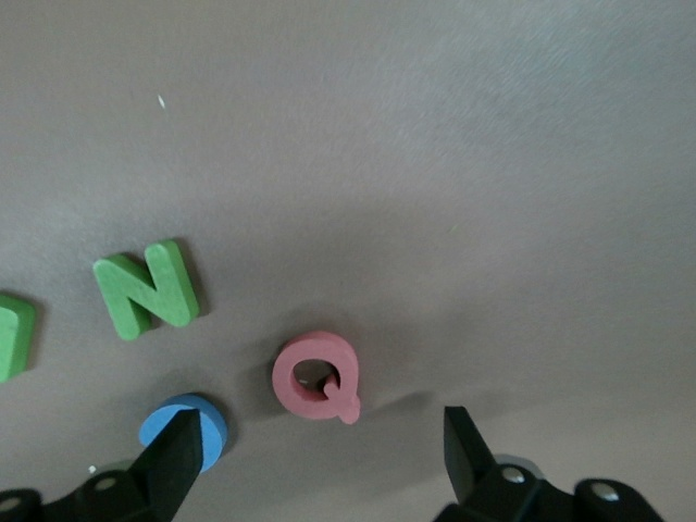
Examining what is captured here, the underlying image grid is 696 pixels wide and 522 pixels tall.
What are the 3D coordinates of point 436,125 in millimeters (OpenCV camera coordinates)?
(29, -47, 142)

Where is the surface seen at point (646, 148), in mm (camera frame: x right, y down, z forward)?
(101, -39, 142)

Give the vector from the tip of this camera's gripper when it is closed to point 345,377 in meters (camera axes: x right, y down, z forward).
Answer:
(0.009, -0.018, -0.010)

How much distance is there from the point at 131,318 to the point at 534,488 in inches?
5.46

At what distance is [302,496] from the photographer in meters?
0.173

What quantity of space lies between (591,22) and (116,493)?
19.2 cm

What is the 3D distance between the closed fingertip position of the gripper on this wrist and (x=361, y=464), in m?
0.027

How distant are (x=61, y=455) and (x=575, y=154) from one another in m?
0.231

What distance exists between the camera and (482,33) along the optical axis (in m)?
0.136

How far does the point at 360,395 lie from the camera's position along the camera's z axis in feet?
0.536

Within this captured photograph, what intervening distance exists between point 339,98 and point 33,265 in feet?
0.427

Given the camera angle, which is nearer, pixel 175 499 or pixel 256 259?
pixel 175 499

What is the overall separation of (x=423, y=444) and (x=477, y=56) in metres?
0.144

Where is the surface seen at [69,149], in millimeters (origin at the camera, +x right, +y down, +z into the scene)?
(-100, -40, 148)

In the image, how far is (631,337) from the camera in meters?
0.154

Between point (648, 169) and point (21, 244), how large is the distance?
227 mm

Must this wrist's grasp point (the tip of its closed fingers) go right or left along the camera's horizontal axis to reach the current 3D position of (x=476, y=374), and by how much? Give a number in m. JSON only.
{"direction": "right", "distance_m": 0.059}

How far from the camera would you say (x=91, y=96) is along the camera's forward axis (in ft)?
0.472

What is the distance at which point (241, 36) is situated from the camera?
139mm

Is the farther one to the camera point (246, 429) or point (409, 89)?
point (246, 429)

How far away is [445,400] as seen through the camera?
0.162 meters

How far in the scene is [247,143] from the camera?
14.6cm

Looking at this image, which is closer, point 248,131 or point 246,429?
point 248,131

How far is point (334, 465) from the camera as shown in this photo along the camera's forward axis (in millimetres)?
170

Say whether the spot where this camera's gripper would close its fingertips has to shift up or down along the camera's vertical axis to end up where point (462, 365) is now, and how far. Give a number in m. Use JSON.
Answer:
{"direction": "up", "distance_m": 0.021}
